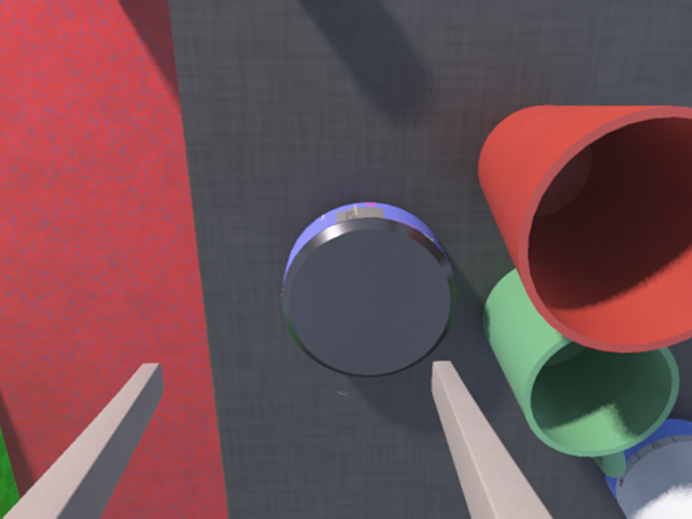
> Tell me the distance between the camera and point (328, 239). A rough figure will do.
271 millimetres.
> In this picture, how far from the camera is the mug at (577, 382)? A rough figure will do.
311 millimetres.
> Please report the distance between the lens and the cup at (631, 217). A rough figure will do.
255 millimetres.
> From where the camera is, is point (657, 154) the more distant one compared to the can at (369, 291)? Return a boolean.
False
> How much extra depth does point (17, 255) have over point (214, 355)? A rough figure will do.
894 millimetres.
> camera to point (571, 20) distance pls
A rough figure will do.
272 millimetres.
